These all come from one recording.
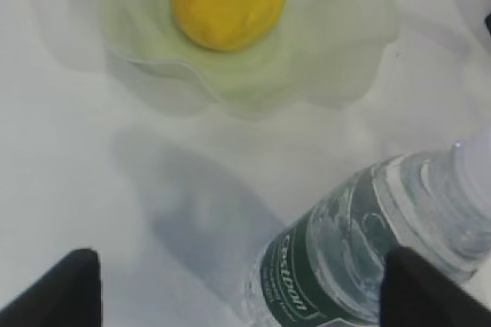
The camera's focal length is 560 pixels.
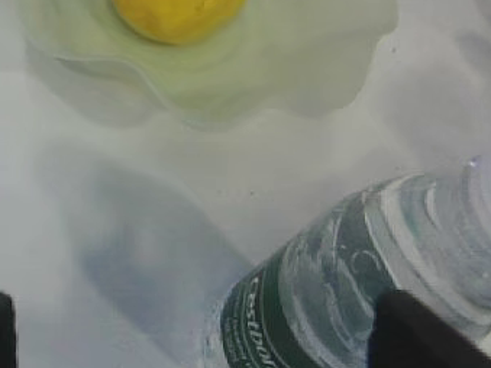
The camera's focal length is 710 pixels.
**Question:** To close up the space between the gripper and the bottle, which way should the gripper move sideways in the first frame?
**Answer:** Right.

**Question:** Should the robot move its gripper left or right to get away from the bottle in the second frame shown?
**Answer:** Left.

